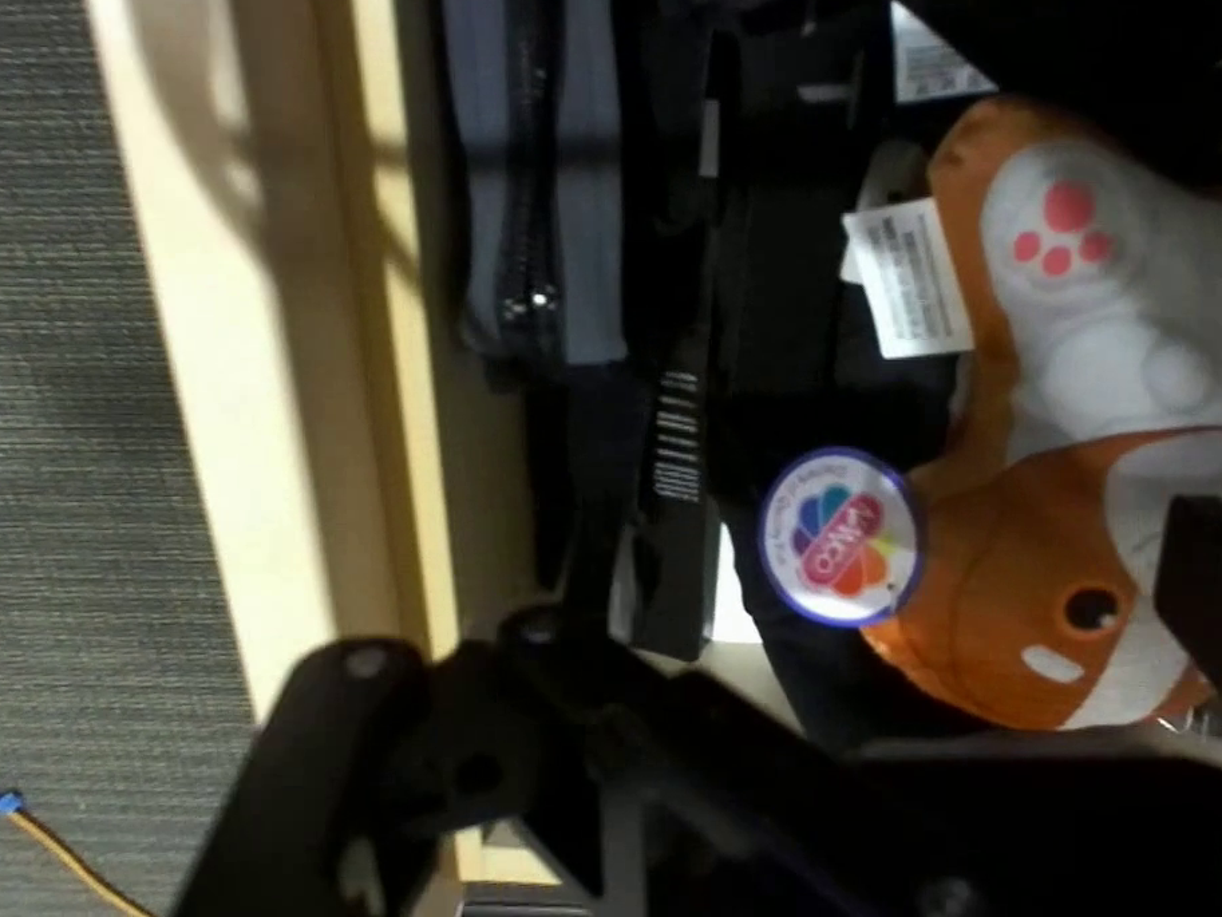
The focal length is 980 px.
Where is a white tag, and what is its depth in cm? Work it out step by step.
Location: (898, 245)
Edges: (887, 207), (929, 354)
Apparent span = √((929 - 887)² + (354 - 207)²) = 153 px
Actual span ≈ 3.2 cm
Distance from the camera = focal length · actual span / apparent span = 980 · 3.2 / 153 = 20.5 cm
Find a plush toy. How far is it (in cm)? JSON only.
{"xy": [1166, 299], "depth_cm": 17.7}
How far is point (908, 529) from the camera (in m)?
0.196
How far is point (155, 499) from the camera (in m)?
0.976
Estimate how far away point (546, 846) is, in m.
0.111
